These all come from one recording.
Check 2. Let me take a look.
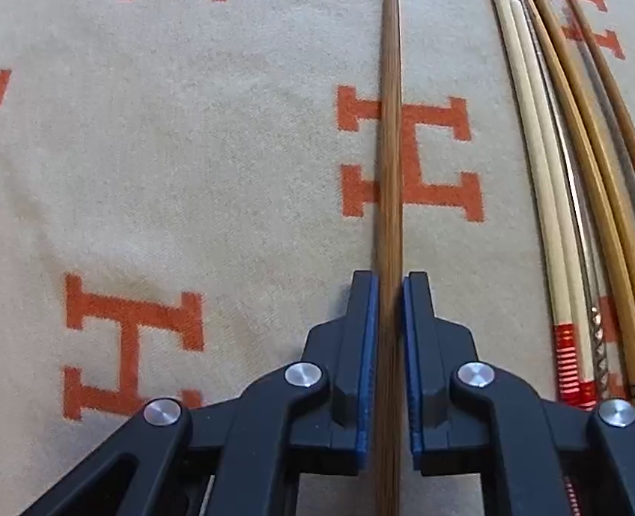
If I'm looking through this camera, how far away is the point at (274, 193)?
Approx. 0.139 m
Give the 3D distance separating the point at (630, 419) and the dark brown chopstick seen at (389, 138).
Approx. 0.109 m
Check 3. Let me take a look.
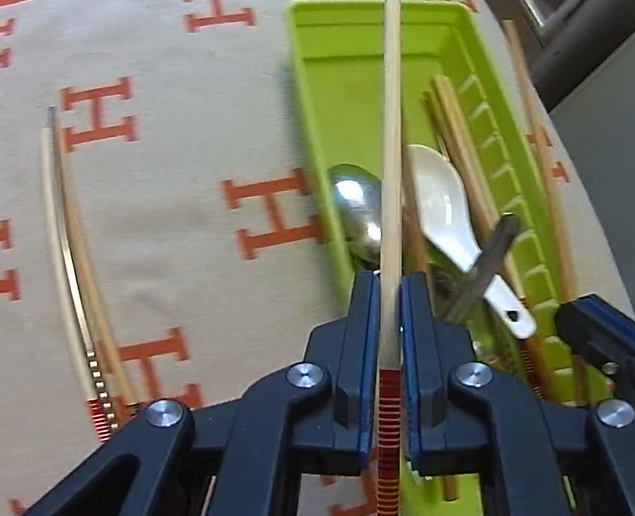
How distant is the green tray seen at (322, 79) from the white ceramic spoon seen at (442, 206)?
Approx. 0.108 m
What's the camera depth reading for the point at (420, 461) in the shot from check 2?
Approx. 0.075 m
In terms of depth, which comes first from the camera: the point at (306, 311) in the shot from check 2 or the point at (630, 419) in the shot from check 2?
The point at (630, 419) in the shot from check 2
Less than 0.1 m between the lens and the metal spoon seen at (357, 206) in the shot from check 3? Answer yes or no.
No
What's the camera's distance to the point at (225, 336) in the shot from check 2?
Approx. 0.132 m
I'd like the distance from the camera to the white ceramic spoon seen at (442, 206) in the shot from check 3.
Approx. 0.246 m
